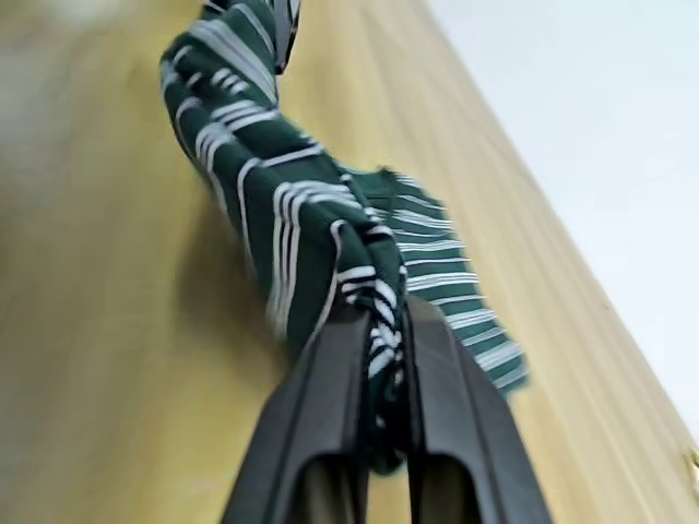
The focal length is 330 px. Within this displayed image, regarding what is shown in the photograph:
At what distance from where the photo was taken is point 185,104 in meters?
0.124

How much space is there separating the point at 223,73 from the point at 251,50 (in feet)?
0.070

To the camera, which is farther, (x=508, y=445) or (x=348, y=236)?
(x=348, y=236)

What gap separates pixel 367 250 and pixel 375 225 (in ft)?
0.038

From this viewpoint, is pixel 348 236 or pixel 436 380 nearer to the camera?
pixel 436 380

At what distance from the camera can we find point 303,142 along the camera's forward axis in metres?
0.116

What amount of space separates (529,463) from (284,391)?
44 millimetres

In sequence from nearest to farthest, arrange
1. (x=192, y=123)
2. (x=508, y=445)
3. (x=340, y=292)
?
(x=508, y=445) < (x=340, y=292) < (x=192, y=123)

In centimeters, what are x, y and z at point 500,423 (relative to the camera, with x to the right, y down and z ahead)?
(2.6, 2.6, 6.0)

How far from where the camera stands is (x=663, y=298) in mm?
584

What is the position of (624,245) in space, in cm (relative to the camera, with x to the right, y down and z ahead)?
(50.7, -6.4, 62.7)

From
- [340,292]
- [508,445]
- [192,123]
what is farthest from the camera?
[192,123]

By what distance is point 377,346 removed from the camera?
0.073 m

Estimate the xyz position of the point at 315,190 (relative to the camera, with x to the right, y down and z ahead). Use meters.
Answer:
(-0.013, -0.028, 0.104)

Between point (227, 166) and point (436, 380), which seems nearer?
point (436, 380)

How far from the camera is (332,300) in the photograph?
90mm

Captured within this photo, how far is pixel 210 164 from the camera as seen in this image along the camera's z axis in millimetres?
116

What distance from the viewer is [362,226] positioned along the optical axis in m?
0.095

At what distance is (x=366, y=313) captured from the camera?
0.076 metres

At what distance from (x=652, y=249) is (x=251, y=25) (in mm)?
735

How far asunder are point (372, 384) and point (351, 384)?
0.41 inches

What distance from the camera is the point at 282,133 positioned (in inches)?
4.61

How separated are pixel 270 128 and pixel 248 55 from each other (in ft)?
0.161
